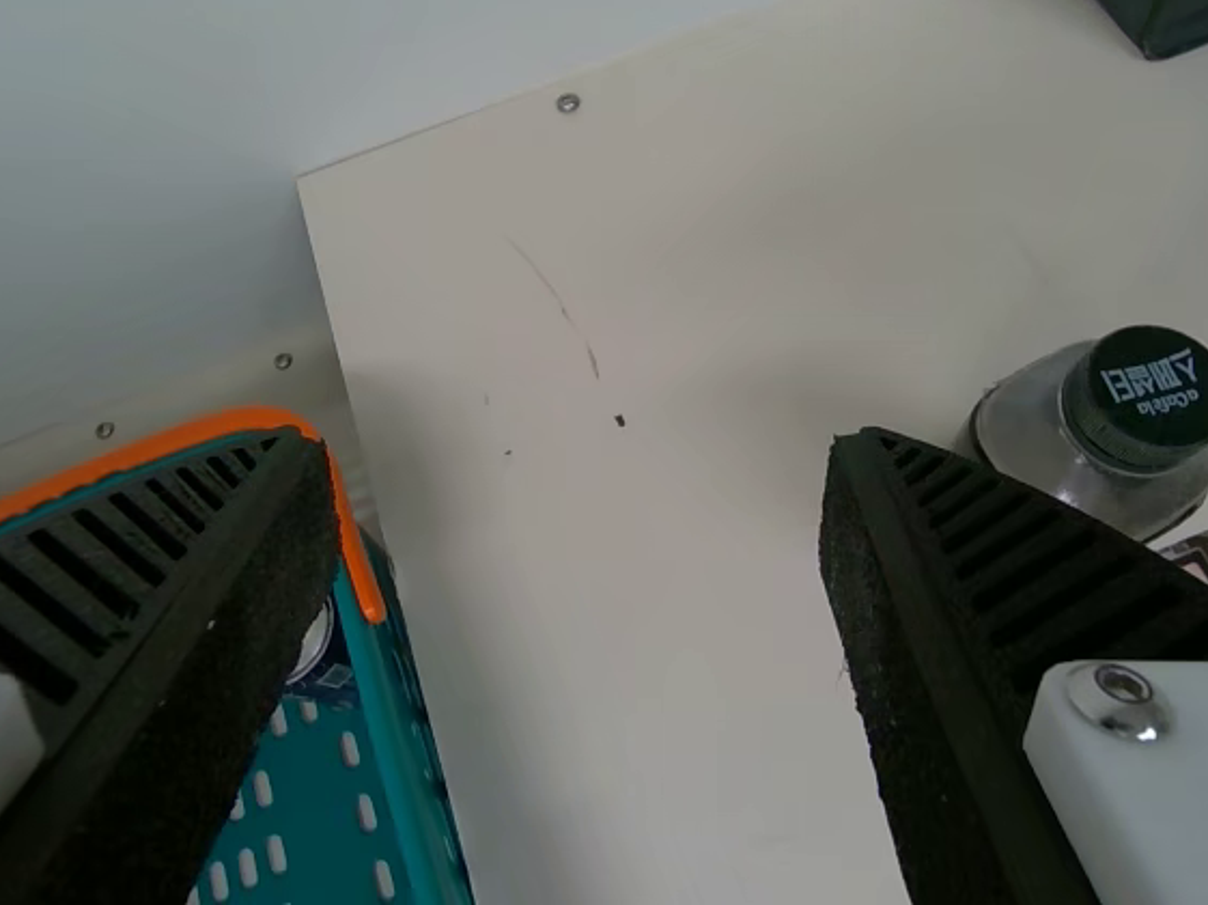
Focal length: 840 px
Find the true width of the black bottle cap.
Answer: Around 42 millimeters.
